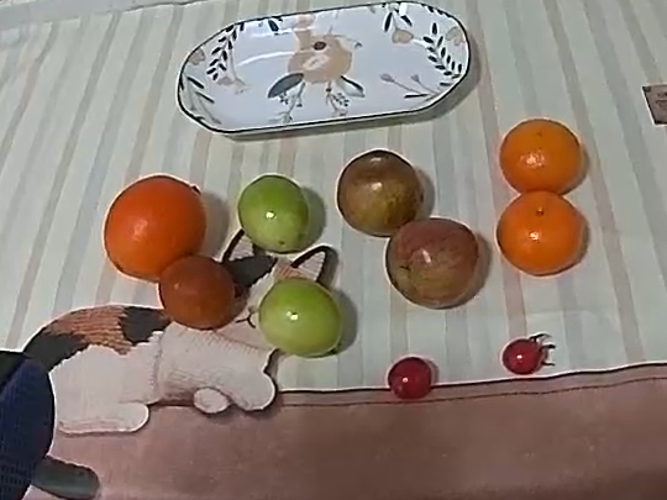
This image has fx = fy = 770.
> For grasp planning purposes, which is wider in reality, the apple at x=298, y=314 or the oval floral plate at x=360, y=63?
the oval floral plate
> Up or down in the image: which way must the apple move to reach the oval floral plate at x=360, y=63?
up
